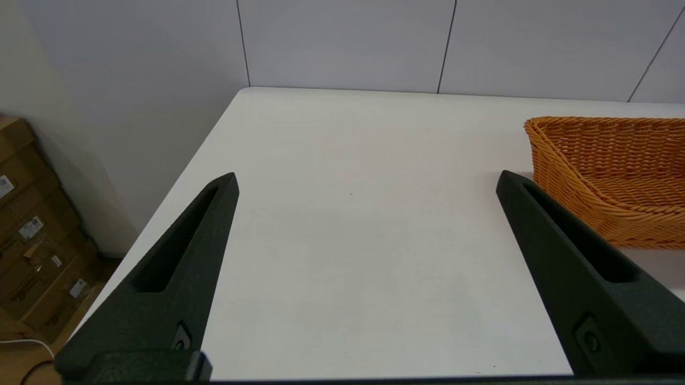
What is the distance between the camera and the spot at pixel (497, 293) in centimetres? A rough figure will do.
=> Its depth is about 35 centimetres.
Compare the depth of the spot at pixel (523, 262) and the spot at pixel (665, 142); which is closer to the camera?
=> The closer one is the spot at pixel (523, 262).
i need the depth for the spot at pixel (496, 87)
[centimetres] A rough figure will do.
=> About 72 centimetres from the camera.
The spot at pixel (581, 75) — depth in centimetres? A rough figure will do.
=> Somewhere near 69 centimetres.
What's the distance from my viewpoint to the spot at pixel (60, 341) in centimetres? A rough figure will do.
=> It's roughly 98 centimetres from the lens.
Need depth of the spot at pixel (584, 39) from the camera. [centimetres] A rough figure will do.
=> Roughly 65 centimetres from the viewpoint.
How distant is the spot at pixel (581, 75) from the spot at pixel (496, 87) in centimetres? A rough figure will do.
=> Close to 17 centimetres.
